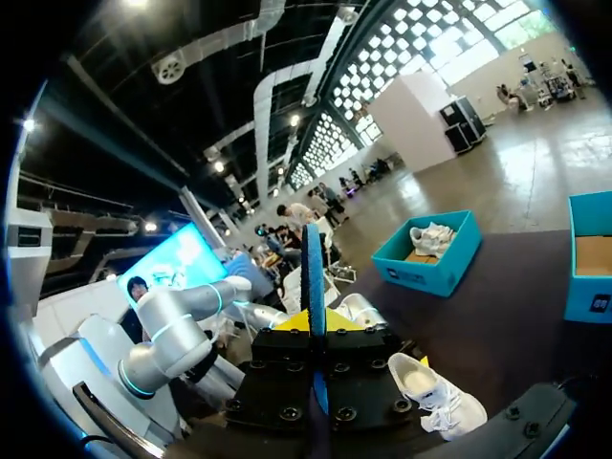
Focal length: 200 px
Give the depth of the spot at 482,261 relative to the camera. Write numbers in words. Fifty-two centimetres
Camera-to-spot at 446,131 range? Write numbers in words. Four hundred twenty-one centimetres
Determine whether the spot at 332,147 is located at a distance greater than 1600 centimetres from the camera. (yes/no) No
Could you tell me how far apart the spot at 482,261 and the spot at 332,147 really are? Write numbers in words. Eight hundred eight centimetres
Is the camera more than 80 centimetres away from the spot at 485,209? (yes/no) Yes
What is the distance between the camera and the spot at 464,196? Write numbers in words. Two hundred fifty-one centimetres
How far does the spot at 303,159 lie from the point of view of this shot? Write numbers in words. Seven hundred eighty-five centimetres
How far does the camera sit from the spot at 340,295? Write numbers in words. One hundred four centimetres
